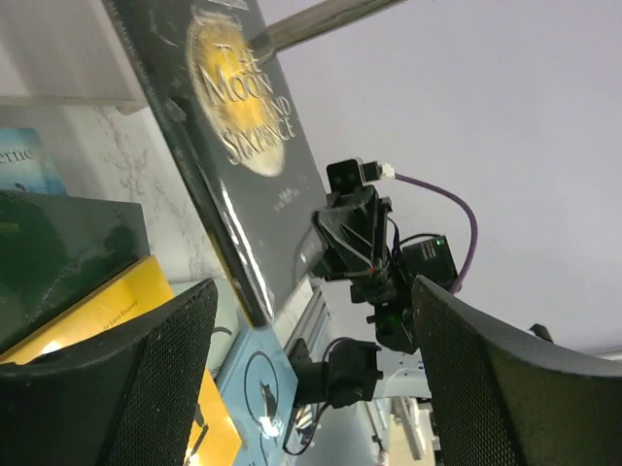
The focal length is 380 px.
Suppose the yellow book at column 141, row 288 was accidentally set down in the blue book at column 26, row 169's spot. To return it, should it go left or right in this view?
Right.
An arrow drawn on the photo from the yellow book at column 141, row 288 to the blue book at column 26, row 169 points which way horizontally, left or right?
Left.
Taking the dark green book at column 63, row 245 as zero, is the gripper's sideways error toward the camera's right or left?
Right.
